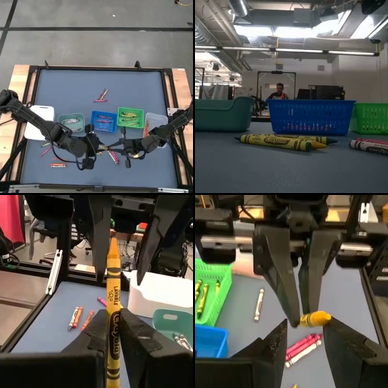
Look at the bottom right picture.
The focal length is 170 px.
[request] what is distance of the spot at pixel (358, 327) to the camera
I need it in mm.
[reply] Estimated at 354mm.
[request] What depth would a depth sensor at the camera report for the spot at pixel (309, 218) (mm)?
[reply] I'd estimate 153mm.
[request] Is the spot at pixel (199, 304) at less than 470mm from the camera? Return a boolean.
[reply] True
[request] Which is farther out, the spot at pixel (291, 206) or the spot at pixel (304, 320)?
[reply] The spot at pixel (291, 206) is the farther one.
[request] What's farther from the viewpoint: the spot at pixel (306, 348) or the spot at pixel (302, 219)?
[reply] I'd go with the spot at pixel (306, 348).
